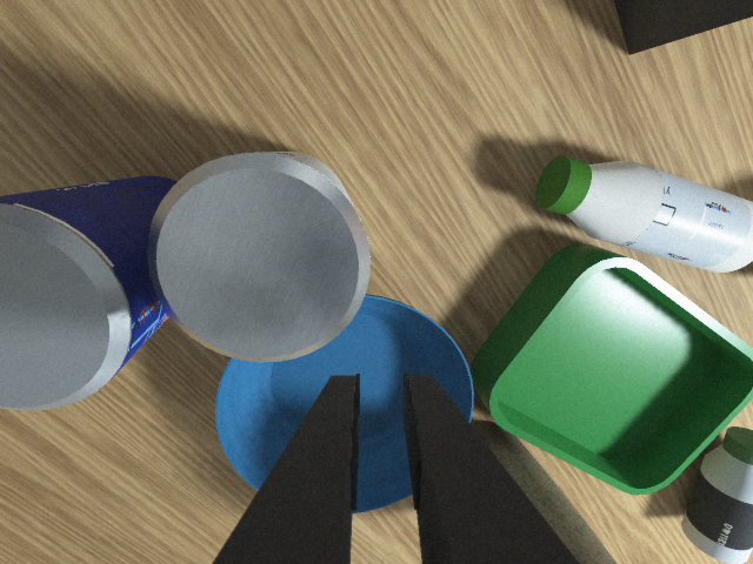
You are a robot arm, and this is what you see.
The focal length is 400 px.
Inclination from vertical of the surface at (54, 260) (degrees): 90
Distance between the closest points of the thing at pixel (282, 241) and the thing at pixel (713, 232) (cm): 10.8
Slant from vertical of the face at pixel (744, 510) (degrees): 60
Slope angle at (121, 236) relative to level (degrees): 90
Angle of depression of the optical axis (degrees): 70
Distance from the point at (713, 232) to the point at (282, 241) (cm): 23.6
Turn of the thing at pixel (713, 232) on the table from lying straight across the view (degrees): 16
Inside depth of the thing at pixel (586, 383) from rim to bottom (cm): 2.9
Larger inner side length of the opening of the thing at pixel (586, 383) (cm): 16.2
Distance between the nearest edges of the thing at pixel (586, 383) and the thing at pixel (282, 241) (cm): 12.2
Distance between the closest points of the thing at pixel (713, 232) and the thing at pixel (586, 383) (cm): 0.5
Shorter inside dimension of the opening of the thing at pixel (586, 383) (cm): 11.9
